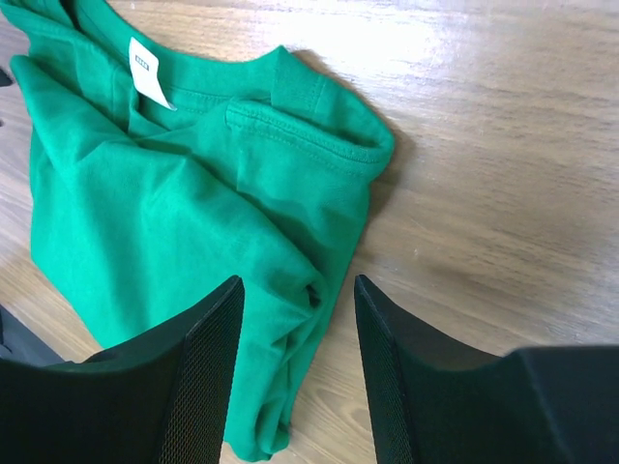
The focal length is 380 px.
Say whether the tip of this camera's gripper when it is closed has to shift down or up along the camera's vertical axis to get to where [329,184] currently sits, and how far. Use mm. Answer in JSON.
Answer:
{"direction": "up", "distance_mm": 39}

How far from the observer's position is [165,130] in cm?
20.5

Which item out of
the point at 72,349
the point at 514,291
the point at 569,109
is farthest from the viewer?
the point at 72,349

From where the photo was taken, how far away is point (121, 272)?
22.8 centimetres

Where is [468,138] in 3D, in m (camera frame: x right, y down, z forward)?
(0.055, -0.034, 0.133)

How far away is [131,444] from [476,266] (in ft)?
0.417

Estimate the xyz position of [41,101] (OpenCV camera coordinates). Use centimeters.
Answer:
(-15.4, -7.6, 21.5)

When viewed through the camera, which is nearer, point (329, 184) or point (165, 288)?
point (329, 184)

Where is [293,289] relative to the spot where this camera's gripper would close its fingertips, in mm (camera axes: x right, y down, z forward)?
(-2, 3, 6)

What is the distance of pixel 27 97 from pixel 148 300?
137 millimetres

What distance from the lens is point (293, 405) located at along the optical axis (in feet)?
0.751

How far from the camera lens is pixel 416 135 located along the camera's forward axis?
143mm

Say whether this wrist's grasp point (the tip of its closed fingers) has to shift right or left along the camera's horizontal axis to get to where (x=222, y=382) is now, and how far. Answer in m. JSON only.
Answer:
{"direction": "left", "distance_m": 0.021}

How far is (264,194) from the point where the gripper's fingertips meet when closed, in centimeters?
4.5

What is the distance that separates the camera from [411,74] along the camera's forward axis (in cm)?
13.7

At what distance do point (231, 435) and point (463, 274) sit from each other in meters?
0.144

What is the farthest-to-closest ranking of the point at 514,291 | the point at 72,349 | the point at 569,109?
the point at 72,349
the point at 514,291
the point at 569,109

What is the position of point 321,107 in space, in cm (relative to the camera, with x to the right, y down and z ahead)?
(0.4, -5.0, 15.1)

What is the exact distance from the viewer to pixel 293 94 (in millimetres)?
155

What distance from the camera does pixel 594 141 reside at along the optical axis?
0.377 ft

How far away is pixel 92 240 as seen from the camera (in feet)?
0.737

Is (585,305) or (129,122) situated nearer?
(585,305)

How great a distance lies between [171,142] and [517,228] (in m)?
0.167

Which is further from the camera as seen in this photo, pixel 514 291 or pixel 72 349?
pixel 72 349

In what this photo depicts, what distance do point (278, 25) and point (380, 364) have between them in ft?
0.459

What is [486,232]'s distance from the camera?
0.140 metres
